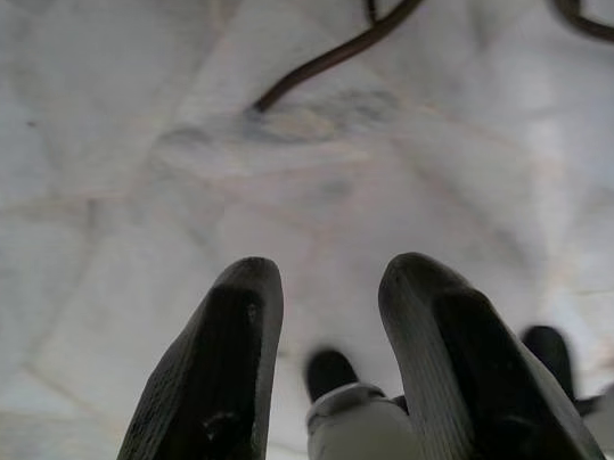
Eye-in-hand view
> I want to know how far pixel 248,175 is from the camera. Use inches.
Roughly 29.1 in.
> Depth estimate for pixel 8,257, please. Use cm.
Roughly 79.9 cm.
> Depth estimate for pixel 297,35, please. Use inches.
Roughly 32.2 in.
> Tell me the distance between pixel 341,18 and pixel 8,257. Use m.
Roughly 0.715 m.
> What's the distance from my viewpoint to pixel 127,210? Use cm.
Roughly 77.3 cm.
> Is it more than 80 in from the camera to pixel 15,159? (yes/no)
No.
